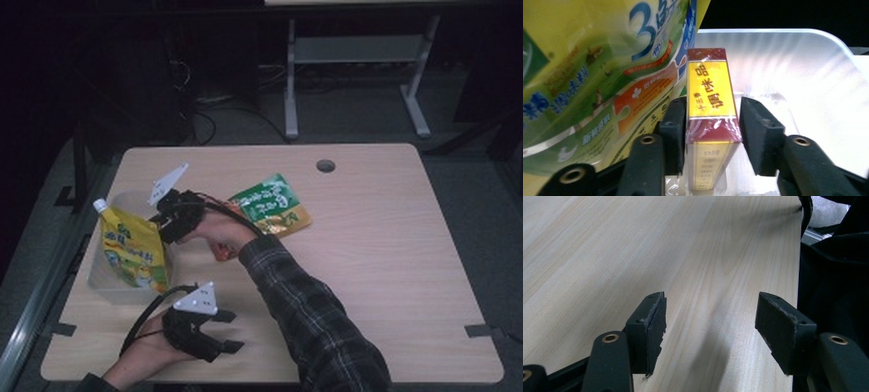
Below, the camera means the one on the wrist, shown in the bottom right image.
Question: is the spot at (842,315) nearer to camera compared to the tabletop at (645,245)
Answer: No.

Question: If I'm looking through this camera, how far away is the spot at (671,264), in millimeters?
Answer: Looks like 153 millimeters.

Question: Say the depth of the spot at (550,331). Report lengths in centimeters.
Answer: The spot at (550,331) sits about 11.3 centimeters away.

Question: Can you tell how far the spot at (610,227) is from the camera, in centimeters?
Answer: Estimated at 15.9 centimeters.

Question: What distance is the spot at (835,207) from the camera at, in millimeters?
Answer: Estimated at 1315 millimeters.

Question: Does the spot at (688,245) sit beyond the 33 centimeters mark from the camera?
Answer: No.

